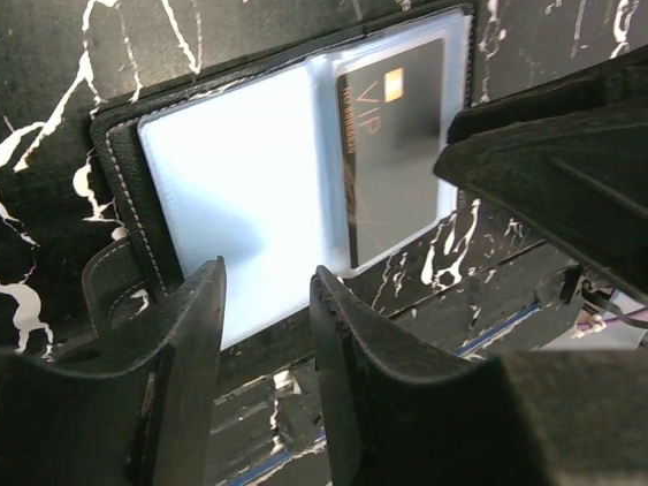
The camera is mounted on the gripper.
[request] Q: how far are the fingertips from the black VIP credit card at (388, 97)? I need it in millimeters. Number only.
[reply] 78
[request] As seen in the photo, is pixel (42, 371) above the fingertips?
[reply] no
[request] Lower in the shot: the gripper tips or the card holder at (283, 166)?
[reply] the gripper tips
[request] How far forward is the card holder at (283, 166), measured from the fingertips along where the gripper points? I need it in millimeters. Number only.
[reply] 34
